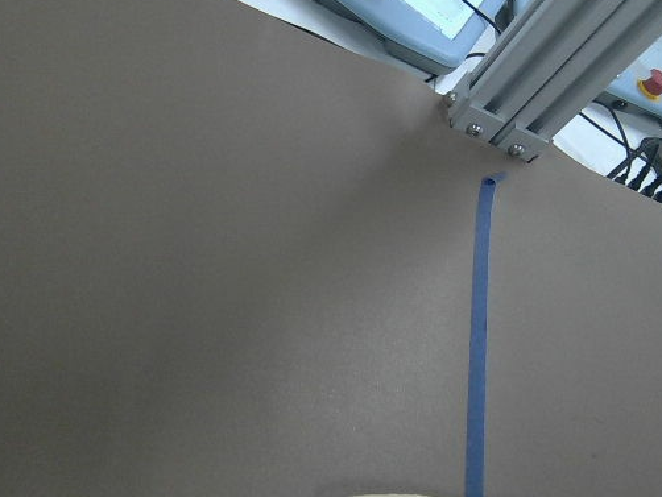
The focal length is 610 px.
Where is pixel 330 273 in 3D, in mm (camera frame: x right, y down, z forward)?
(0, 12, 301)

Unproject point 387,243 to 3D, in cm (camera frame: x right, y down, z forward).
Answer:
(3.0, -0.3, 32.4)

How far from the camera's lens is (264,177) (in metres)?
0.32

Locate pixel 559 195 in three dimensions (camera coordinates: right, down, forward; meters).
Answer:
(0.153, -0.035, 0.403)

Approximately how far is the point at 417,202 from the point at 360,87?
8.4cm

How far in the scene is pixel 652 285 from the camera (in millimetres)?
394

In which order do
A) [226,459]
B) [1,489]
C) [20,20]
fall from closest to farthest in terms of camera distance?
[1,489], [226,459], [20,20]

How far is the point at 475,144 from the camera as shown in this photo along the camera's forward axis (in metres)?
0.39

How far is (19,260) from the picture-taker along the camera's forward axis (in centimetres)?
24.8

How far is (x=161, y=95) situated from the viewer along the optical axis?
0.32m

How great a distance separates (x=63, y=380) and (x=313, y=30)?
414mm

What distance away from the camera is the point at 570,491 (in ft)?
0.96

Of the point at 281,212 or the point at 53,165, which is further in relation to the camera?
the point at 281,212

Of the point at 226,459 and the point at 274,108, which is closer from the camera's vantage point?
the point at 226,459

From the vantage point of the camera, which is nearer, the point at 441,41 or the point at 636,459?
the point at 636,459

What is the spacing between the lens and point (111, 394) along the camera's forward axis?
9.27 inches

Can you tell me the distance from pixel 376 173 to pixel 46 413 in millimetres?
204

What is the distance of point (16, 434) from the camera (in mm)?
217

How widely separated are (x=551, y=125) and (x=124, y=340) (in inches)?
11.17

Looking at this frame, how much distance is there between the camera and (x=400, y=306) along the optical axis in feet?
1.01

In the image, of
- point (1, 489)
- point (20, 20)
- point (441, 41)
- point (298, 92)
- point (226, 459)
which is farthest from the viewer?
point (441, 41)

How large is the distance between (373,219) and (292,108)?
79 millimetres

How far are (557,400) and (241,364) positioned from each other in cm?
17.0
